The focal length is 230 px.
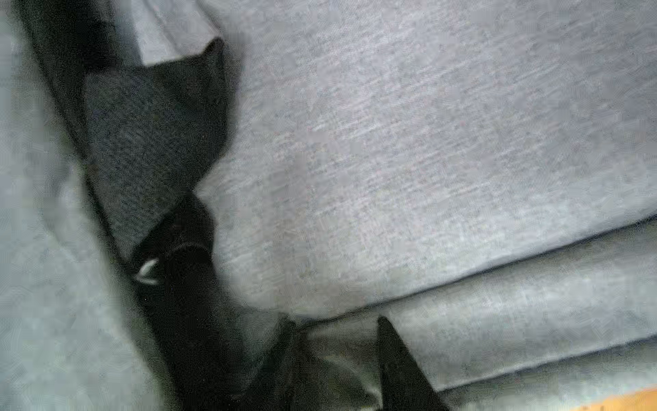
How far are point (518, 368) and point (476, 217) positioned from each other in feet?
0.19

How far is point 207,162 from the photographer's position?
0.289 ft

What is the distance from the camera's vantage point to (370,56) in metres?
0.09

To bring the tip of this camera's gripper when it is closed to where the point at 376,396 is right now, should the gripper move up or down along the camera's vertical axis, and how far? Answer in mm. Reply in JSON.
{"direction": "down", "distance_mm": 19}

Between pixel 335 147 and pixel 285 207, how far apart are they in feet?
0.10

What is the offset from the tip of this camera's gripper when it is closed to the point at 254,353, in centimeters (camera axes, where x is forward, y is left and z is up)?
(0.0, 3.1, -0.7)

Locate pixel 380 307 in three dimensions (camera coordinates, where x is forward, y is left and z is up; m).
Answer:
(0.095, -0.022, -0.039)

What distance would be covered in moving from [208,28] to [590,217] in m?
0.16

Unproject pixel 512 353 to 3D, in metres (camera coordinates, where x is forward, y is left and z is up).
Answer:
(0.088, -0.071, -0.053)

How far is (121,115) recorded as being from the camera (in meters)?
0.07

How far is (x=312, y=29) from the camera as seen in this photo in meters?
0.09

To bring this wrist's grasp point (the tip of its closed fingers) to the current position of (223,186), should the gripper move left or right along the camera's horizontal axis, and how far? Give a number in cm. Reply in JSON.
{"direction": "left", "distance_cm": 4.4}

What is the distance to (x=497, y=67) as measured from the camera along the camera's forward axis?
0.09 m

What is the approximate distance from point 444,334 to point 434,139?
0.07 metres

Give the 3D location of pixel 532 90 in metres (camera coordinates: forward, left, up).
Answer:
(0.085, -0.076, 0.039)

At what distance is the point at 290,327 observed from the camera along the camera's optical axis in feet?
0.30

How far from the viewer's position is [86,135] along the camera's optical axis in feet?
0.26

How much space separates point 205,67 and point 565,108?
0.428 feet

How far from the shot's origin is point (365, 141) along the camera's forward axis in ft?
0.30

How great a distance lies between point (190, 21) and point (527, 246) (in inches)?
5.99

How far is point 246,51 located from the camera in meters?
0.09

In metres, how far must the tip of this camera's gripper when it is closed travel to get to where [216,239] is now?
0.06
